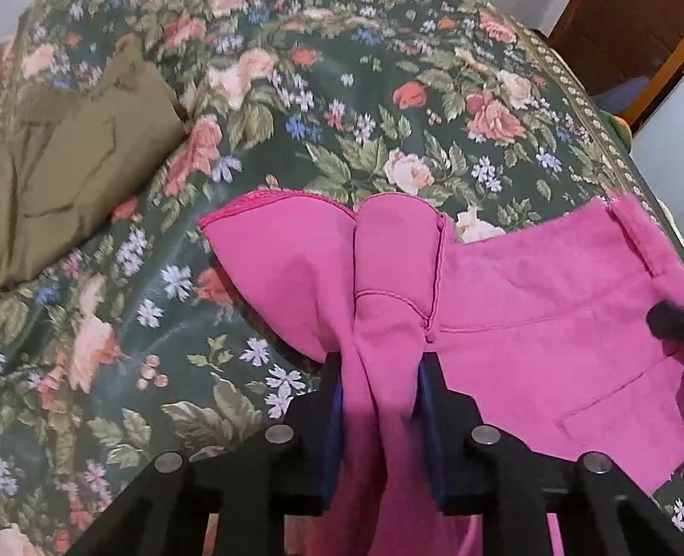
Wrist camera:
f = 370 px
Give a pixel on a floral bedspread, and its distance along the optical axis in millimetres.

(321, 84), 235mm

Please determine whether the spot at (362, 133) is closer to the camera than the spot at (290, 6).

Yes

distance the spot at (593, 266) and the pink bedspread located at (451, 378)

I can't spot any pink bedspread.

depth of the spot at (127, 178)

Approx. 223mm

